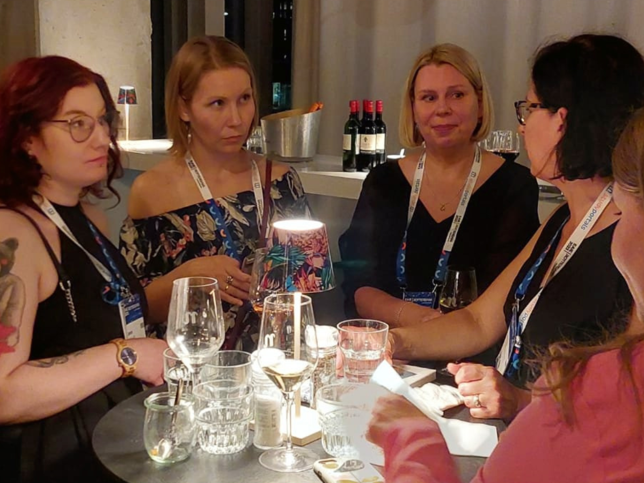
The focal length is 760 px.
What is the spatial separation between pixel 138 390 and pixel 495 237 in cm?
126

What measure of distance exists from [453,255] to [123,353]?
1194 millimetres

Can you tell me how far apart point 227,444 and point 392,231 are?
4.41 feet

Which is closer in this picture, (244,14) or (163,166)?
(163,166)

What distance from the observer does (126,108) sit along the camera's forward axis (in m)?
4.29

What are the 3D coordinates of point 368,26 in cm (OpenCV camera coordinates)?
(24, -111, 390)

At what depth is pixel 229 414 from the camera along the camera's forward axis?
1.36 meters

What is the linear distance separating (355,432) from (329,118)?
293cm

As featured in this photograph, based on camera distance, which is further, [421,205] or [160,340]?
[421,205]

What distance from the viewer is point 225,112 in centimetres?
232

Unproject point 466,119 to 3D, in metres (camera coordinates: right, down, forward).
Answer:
(0.47, -0.40, 2.47)

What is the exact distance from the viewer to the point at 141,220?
7.66 feet

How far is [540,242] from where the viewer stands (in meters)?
1.92

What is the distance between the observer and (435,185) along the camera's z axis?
255 centimetres

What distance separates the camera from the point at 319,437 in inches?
56.1

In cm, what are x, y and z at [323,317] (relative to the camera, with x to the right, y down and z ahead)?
(1, 35, 351)

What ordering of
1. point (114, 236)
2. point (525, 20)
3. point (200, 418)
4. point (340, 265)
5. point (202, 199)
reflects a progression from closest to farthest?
point (200, 418) < point (202, 199) < point (340, 265) < point (525, 20) < point (114, 236)

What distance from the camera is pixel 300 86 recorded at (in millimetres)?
4124

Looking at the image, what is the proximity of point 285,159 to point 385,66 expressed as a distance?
0.75m

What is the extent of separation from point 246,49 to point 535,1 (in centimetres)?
172

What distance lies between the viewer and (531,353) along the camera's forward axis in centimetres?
174

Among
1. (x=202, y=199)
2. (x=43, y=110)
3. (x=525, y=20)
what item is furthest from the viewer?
(x=525, y=20)

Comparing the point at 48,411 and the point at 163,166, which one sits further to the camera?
the point at 163,166
